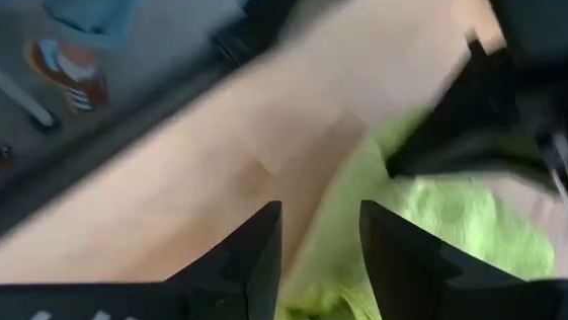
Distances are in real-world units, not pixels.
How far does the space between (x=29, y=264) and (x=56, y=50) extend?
0.082m

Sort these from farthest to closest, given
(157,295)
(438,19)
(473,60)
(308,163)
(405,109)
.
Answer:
(438,19), (405,109), (308,163), (473,60), (157,295)

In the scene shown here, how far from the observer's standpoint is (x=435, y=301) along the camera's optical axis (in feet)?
0.196

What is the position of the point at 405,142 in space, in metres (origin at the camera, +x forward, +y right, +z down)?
(0.174, 0.065, -0.009)

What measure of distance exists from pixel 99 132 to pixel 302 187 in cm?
9.4

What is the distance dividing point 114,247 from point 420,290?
0.356 feet

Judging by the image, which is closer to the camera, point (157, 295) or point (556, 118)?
point (157, 295)

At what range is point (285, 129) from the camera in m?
0.171

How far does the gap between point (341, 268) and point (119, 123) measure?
12.4 cm

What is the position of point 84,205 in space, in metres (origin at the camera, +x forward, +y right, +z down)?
(0.123, -0.075, 0.017)

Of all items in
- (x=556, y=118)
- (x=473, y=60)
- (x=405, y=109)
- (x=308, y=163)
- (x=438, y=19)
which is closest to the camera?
(x=556, y=118)

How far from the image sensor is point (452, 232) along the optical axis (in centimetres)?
19.7

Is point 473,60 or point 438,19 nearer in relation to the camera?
point 473,60

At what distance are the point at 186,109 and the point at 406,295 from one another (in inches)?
4.67

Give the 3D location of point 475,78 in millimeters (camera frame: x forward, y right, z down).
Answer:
(130, 78, -33)

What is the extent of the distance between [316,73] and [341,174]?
0.061 metres

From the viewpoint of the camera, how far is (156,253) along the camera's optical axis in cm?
12.9

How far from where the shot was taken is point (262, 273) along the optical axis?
7.0cm

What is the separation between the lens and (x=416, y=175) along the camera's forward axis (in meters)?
0.176

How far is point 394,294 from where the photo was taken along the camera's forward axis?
0.078 m

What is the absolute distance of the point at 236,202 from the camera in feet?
0.490

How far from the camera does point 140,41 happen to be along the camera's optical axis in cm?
14.8

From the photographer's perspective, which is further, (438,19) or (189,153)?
(438,19)
